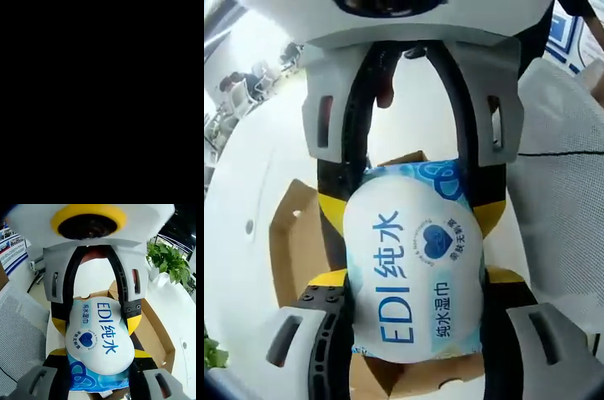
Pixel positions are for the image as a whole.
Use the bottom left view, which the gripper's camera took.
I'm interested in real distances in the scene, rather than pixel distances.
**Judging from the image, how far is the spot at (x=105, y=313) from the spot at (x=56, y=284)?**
6.1 cm

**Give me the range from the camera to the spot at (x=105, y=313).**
9.7 cm

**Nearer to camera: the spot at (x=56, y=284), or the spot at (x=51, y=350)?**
the spot at (x=56, y=284)

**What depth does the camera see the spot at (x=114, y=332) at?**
8.1 cm

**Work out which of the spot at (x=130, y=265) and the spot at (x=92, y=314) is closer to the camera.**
the spot at (x=130, y=265)

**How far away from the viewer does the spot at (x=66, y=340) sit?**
7.9 cm

